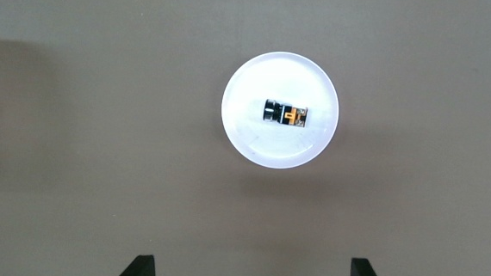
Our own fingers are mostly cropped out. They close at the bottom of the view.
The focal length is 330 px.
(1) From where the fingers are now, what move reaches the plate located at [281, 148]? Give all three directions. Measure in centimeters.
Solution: right: 2.0, up: 1.0, forward: 38.4
